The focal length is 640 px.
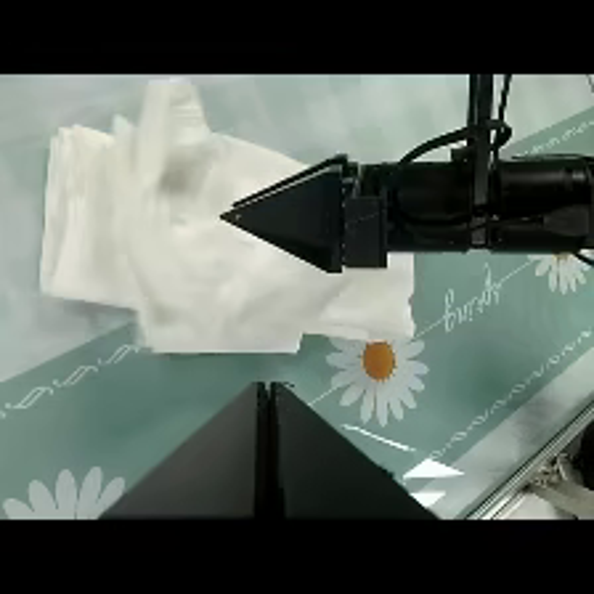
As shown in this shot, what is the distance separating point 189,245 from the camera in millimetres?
510

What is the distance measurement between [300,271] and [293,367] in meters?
0.084

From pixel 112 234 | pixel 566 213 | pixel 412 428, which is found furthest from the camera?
pixel 412 428

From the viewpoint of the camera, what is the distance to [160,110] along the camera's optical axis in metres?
0.512

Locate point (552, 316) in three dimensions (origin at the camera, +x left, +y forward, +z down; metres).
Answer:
(-0.317, 0.731, 0.011)

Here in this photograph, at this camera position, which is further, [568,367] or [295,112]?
[568,367]

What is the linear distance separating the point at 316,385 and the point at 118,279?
0.195 meters

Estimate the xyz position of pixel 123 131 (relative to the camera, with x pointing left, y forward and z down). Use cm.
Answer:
(11.9, 49.4, -13.7)

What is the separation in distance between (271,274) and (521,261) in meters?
0.328

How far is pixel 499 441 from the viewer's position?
0.662 m

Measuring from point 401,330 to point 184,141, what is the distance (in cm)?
26.8

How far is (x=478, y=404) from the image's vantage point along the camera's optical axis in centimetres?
65.4

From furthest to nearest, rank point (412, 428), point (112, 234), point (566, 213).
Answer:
point (412, 428) > point (112, 234) > point (566, 213)

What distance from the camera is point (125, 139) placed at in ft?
1.621

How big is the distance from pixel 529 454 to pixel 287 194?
45.8 cm

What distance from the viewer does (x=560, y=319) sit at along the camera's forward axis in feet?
2.425

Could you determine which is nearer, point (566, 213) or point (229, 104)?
point (566, 213)

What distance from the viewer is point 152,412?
479mm

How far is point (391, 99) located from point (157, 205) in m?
0.284

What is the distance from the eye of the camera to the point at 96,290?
46.8cm

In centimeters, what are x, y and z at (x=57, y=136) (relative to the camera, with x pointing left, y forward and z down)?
(16.1, 46.8, -12.6)

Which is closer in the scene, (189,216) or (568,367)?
(189,216)

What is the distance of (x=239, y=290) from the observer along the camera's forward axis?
52.8 cm
